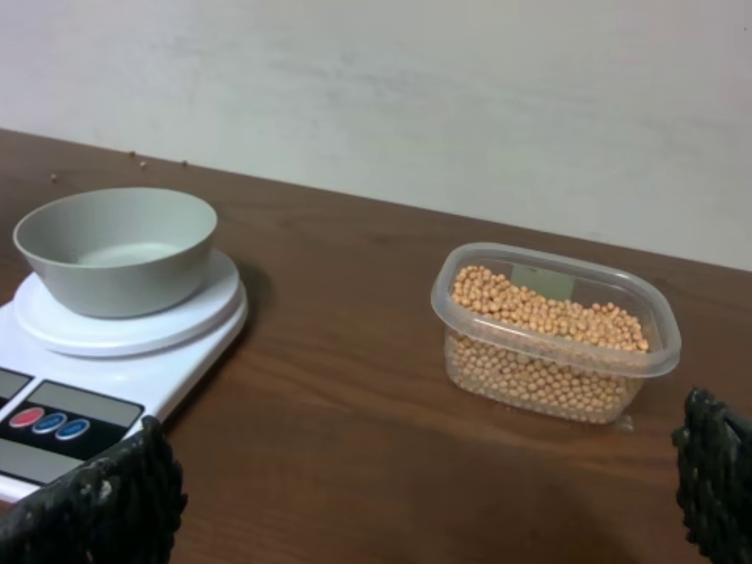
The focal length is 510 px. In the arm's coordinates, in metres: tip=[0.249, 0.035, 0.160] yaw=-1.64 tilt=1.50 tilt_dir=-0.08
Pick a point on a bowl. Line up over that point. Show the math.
Bowl: at (113, 243)
Spot straight below the gripper: below the image
Error right in the image ≈ -0.216 m
Error up in the image ≈ 0.278 m
Image right, in the arm's axes = (cos(yaw), sin(yaw)) = (cos(-1.64), sin(-1.64)) = (-0.069, -0.998)
Image up, in the arm's axes = (-sin(yaw), cos(yaw)) = (0.998, -0.069)
Move = error right × image right + error up × image up = -0.216 × (-0.069, -0.998) + 0.278 × (0.998, -0.069) = (0.292, 0.196) m
Goal = tip + move = (0.249, 0.035) + (0.292, 0.196) = (0.541, 0.231) m
Length of the move = √(0.292² + 0.196²) = 0.352 m
Lined up before the move (within 0.02 m)? 0.352 ≥ 0.02, so no
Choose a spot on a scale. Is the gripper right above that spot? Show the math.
Scale: at (39, 384)
Spot straight below the gripper: below the image
Error right in the image ≈ -0.201 m
Error up in the image ≈ 0.158 m
Image right, in the arm's axes = (cos(yaw), sin(yaw)) = (cos(-1.64), sin(-1.64)) = (-0.069, -0.998)
Image up, in the arm's axes = (-sin(yaw), cos(yaw)) = (0.998, -0.069)
Move = error right × image right + error up × image up = -0.201 × (-0.069, -0.998) + 0.158 × (0.998, -0.069) = (0.172, 0.190) m
Goal = tip + move = (0.249, 0.035) + (0.172, 0.190) = (0.421, 0.225) m
Length of the move = √(0.172² + 0.190²) = 0.256 m
Lined up (within 0.02 m)? 0.256 ≥ 0.02, so no
